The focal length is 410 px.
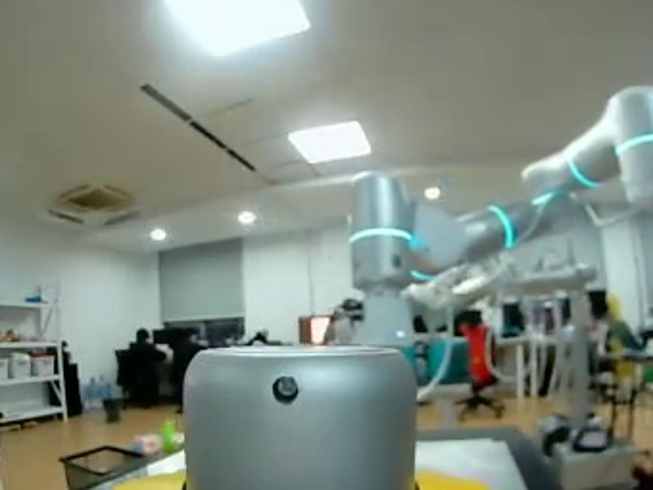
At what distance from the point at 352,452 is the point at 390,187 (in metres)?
0.605

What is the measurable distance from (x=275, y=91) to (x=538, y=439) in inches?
112.43

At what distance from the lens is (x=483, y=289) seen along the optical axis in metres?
1.564

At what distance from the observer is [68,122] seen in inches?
100.45

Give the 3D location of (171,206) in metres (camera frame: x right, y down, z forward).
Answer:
(-1.851, -0.500, 4.664)

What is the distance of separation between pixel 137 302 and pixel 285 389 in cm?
641.4

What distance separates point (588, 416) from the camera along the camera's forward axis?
5.994 ft

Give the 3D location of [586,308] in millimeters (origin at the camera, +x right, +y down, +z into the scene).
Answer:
(1438, 299, 1896)

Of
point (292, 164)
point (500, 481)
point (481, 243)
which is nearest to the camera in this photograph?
point (500, 481)

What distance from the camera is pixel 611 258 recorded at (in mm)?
4137

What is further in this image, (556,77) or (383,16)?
(556,77)

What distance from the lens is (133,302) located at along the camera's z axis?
18.578 ft

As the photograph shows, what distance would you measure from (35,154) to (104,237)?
2.469 metres

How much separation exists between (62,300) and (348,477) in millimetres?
5700

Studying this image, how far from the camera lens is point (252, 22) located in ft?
6.271

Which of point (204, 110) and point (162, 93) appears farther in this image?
point (204, 110)

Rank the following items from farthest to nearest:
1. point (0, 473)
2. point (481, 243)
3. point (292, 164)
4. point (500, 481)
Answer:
point (292, 164)
point (0, 473)
point (481, 243)
point (500, 481)

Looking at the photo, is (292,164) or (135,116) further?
(292,164)

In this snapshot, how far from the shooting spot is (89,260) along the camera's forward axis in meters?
5.078

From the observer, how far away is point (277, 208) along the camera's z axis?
4.939 m

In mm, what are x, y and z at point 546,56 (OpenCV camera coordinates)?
(1463, -1311, 2241)

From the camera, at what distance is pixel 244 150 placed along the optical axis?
3563 millimetres

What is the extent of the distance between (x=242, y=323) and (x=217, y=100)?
3487mm
